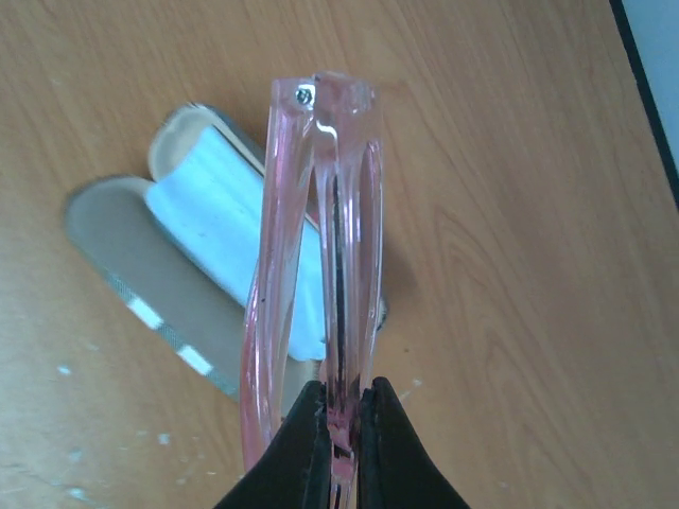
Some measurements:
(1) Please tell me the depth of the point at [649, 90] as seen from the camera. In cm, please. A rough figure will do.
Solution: 35 centimeters
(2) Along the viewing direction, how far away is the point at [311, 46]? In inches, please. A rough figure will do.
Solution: 10 inches
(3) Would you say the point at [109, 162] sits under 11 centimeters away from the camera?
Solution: no
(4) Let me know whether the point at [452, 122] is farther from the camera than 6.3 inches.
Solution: yes
